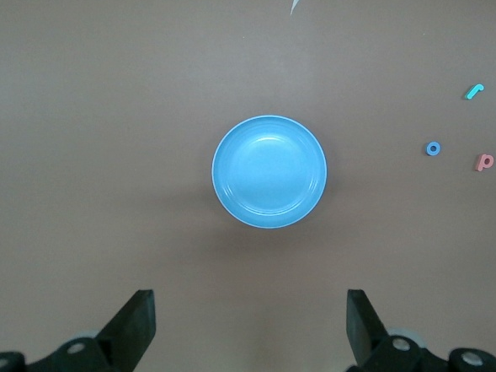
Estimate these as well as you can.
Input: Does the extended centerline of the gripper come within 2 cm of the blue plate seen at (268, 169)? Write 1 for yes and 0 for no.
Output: 0
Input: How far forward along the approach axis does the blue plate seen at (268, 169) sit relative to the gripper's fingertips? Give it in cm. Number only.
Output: 42.0
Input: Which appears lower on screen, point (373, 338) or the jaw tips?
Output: point (373, 338)
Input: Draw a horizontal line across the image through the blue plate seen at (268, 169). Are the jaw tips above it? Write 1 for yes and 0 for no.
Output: 0
